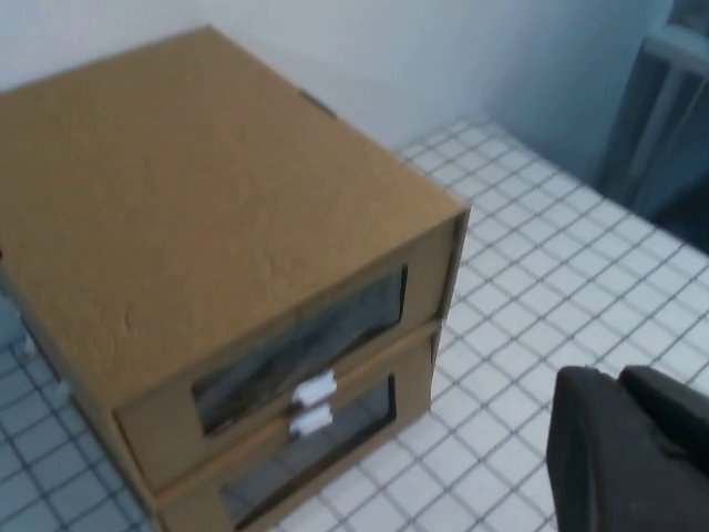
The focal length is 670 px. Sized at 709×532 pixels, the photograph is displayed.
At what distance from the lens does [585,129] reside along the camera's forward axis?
4.209 ft

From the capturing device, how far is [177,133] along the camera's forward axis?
1.690 feet

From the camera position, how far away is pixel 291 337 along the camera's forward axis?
0.448 metres

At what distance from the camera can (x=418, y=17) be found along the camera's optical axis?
0.817m

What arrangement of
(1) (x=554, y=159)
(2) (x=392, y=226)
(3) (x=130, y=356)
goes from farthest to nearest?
1. (1) (x=554, y=159)
2. (2) (x=392, y=226)
3. (3) (x=130, y=356)

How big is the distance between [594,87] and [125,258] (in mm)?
1029

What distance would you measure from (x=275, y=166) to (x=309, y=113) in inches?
2.90

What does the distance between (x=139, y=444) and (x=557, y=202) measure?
68.1 centimetres

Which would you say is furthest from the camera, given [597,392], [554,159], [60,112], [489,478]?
[554,159]

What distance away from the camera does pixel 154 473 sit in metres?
0.437

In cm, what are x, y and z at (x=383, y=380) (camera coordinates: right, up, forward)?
(3.2, -9.4, 59.2)

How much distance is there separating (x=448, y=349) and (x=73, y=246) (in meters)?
0.430

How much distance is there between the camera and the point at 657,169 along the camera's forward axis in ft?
4.724

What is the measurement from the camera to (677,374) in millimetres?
721

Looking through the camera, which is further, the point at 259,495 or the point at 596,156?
the point at 596,156

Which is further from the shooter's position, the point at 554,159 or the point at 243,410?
the point at 554,159

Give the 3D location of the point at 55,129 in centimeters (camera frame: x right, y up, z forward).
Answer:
(-22.1, 11.1, 51.4)

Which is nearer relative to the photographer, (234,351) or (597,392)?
(597,392)

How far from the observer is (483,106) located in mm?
1029

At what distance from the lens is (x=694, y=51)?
4.053ft

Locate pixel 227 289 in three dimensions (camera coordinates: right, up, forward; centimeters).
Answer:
(-7.3, -0.9, 41.0)

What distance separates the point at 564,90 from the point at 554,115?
4.8 centimetres

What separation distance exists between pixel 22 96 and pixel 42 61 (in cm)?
3.8
